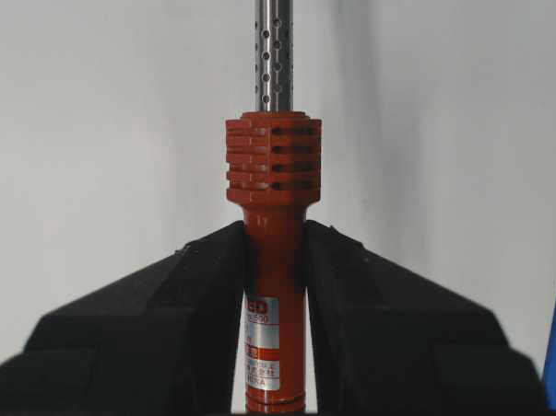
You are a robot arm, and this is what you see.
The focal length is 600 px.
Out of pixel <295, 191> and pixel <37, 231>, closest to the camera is pixel <295, 191>.
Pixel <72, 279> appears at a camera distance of 23.2 centimetres.
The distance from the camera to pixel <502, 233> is 22.8 centimetres.
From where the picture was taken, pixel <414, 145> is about 21.5 centimetres away.
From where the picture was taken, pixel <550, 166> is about 21.9 centimetres away.
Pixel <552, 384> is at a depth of 25.3 centimetres.
